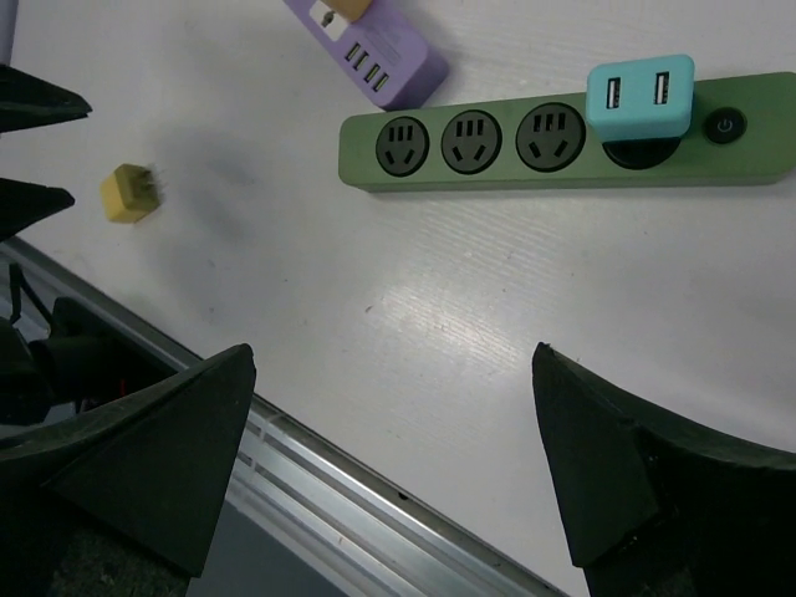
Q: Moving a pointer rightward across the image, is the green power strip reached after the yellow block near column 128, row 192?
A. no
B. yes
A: B. yes
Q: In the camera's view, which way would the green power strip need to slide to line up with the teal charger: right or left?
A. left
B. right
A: A. left
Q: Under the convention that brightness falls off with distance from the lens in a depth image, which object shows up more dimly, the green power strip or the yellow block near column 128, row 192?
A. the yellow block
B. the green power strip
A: A. the yellow block
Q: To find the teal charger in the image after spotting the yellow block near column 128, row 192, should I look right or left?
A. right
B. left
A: A. right
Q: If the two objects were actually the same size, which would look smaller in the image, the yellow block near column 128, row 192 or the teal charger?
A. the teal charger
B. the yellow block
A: B. the yellow block
